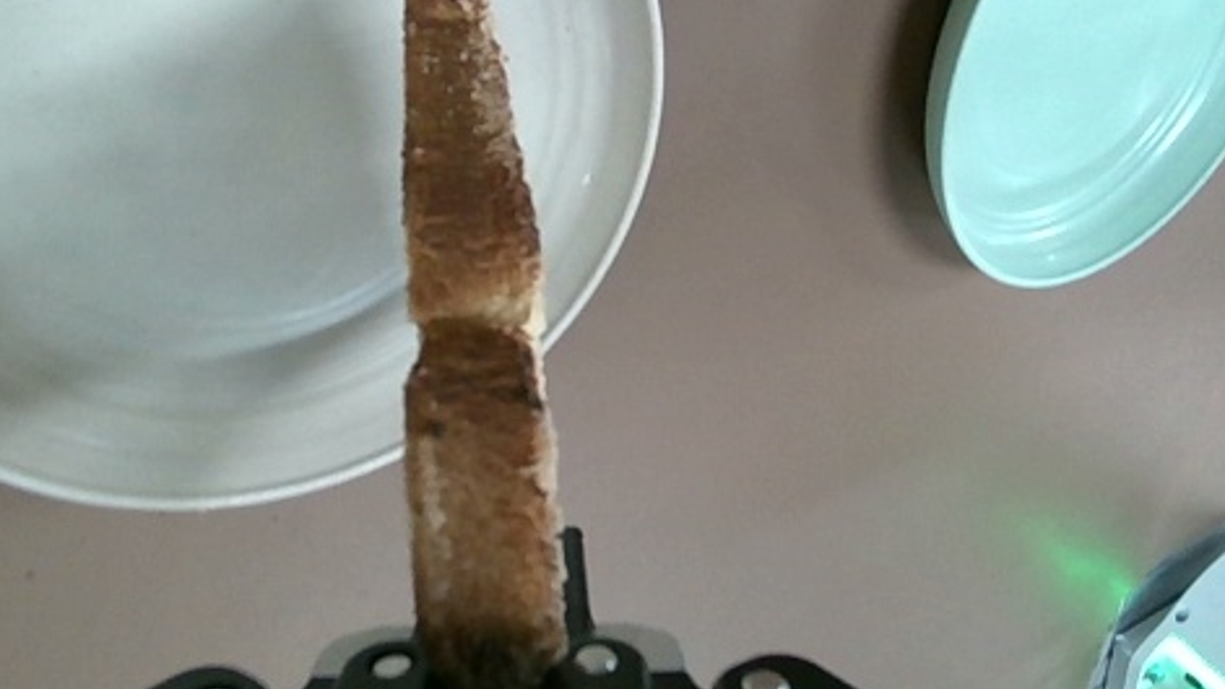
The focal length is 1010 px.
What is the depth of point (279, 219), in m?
0.251
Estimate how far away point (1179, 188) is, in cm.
43.8
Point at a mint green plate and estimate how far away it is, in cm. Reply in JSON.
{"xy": [1132, 11], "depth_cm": 39.5}
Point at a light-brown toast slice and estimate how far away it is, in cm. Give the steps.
Pixel: (466, 232)
Opposite edges: (406, 379), (541, 370)
Size in pixels = √((541 - 406)² + (379 - 370)²) = 135 px
Actual size ≈ 1.6 cm
Distance from the camera = focal length · actual size / size in pixels = 1010 · 1.6 / 135 = 12.0 cm
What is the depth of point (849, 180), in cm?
36.7
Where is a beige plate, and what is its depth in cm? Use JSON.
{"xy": [76, 92], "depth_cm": 21.8}
